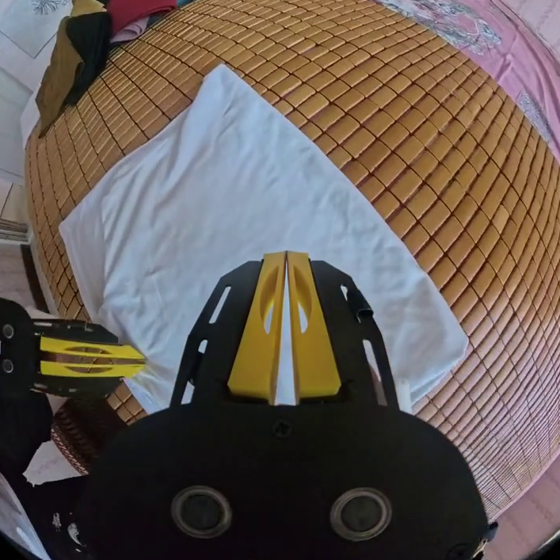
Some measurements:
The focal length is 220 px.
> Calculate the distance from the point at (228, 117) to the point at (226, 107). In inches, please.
about 0.7 inches
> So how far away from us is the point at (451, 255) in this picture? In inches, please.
about 7.4 inches
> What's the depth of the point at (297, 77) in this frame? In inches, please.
about 7.8 inches
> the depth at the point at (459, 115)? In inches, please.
about 6.9 inches
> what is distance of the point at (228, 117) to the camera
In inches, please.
about 8.0 inches
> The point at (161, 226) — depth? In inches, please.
about 8.4 inches
